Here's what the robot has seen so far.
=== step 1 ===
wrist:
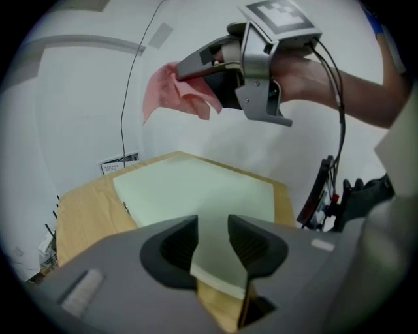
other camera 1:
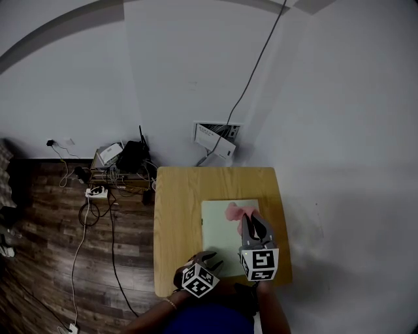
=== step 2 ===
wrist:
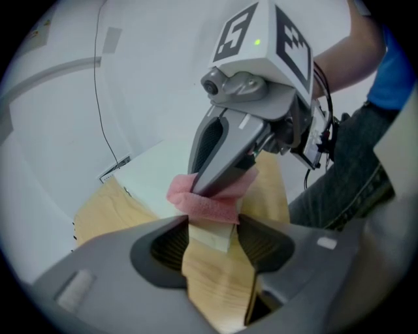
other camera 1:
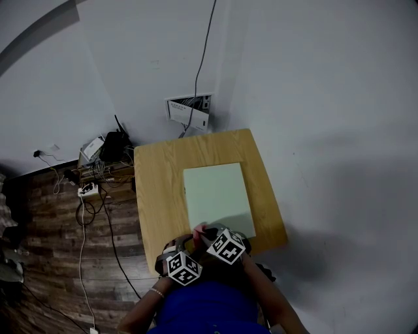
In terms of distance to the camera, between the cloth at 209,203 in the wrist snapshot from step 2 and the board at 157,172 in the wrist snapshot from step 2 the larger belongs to the board.
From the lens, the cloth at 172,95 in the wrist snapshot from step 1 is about 14.4 cm away.
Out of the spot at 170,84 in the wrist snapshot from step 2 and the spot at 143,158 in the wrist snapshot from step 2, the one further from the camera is the spot at 170,84 in the wrist snapshot from step 2.
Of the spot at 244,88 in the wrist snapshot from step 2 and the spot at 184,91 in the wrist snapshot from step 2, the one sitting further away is the spot at 184,91 in the wrist snapshot from step 2.
